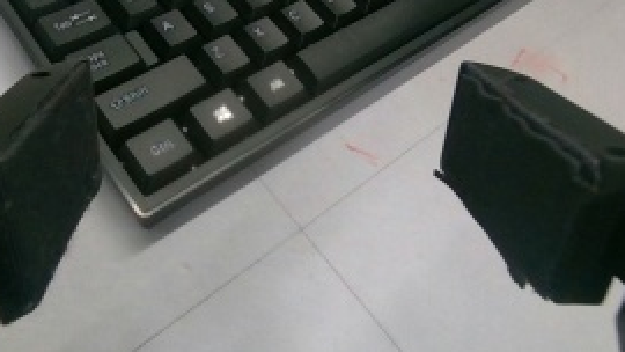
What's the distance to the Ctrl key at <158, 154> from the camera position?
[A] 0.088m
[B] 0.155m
B
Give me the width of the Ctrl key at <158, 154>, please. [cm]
2.1cm
